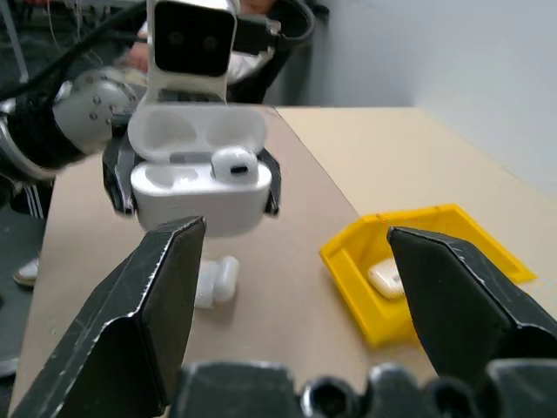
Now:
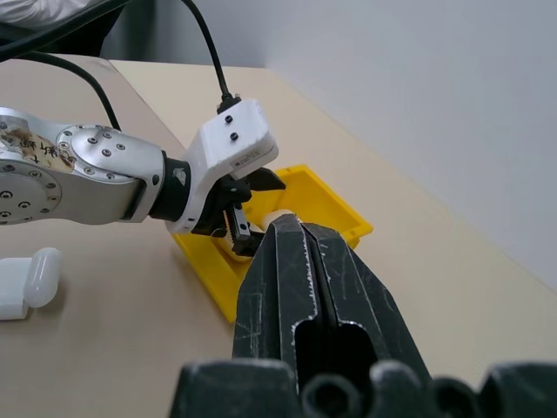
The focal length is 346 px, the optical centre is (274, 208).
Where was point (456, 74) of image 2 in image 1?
out of view
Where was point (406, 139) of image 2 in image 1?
out of view
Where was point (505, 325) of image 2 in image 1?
out of view
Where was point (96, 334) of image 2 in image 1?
[259, 331]
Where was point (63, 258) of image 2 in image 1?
[238, 267]
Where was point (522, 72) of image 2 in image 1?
out of view
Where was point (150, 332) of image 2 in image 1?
[300, 338]
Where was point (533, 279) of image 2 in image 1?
out of view
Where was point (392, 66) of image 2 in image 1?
out of view
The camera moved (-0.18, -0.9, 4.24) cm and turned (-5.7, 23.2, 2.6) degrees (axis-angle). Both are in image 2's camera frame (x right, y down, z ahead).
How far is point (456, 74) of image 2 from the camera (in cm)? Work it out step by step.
Match in image 1: out of view, so can't triangulate
Estimated depth ≈ 56.6 cm
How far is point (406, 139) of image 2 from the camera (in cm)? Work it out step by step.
Match in image 1: out of view, so can't triangulate
Estimated depth ≈ 64.4 cm
